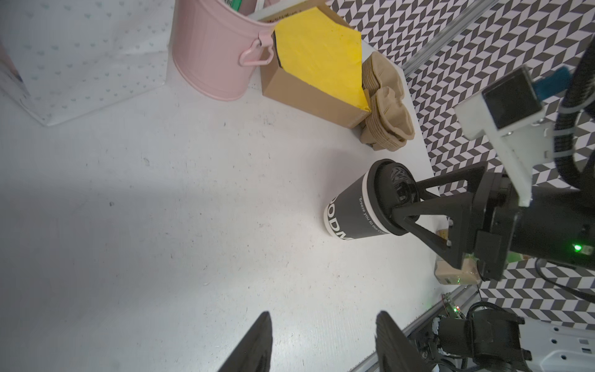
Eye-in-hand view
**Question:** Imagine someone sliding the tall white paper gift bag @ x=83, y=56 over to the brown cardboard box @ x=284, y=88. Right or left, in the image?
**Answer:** right

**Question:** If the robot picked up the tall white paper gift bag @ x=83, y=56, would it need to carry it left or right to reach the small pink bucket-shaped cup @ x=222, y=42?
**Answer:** right

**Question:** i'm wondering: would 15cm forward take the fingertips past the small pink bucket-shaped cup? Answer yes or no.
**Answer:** no

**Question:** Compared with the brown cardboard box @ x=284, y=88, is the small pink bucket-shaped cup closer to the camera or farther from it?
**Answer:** closer

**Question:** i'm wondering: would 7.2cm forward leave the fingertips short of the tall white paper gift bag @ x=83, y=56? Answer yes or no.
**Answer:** yes

